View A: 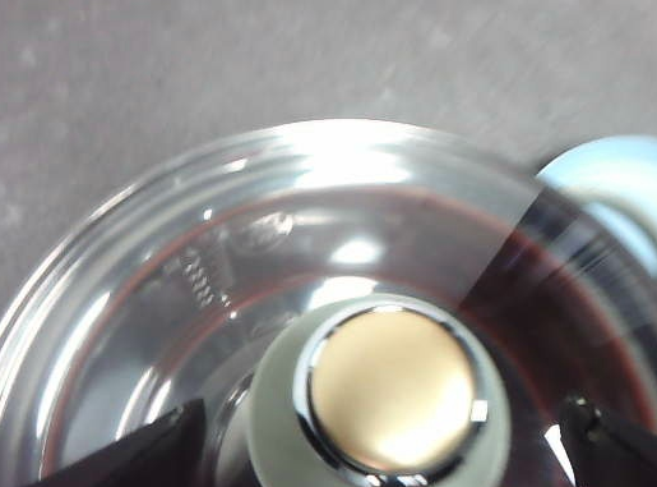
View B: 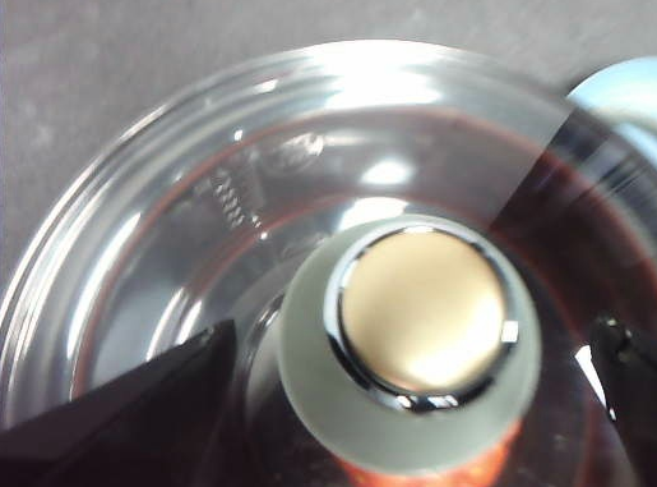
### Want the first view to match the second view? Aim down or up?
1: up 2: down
2

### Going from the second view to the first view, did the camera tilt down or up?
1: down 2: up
2

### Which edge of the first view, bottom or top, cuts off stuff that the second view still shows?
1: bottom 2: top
1

